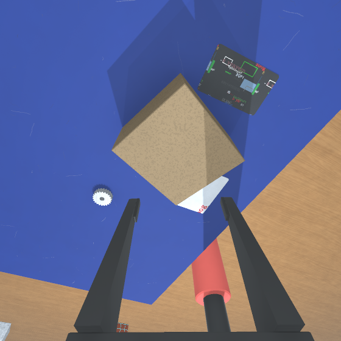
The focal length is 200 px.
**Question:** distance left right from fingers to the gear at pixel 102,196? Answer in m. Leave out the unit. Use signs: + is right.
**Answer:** -0.120

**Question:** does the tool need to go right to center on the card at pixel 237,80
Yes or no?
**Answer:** Yes

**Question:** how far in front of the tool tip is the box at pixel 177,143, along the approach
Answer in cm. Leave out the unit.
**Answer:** 7.7

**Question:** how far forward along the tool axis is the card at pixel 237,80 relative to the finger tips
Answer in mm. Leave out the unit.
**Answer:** 145

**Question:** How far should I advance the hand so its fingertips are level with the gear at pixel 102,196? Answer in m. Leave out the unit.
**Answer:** 0.135

